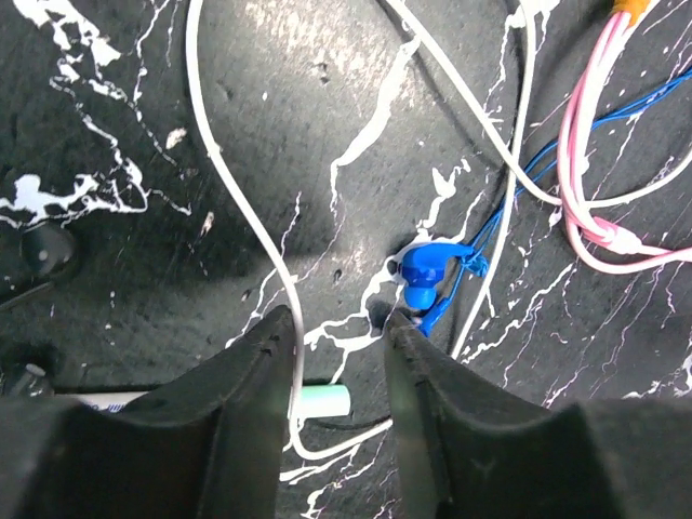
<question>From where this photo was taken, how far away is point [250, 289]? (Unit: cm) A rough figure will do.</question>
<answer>17 cm</answer>
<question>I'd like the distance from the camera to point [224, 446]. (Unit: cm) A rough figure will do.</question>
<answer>7 cm</answer>
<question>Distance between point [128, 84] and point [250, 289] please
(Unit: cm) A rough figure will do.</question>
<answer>8 cm</answer>
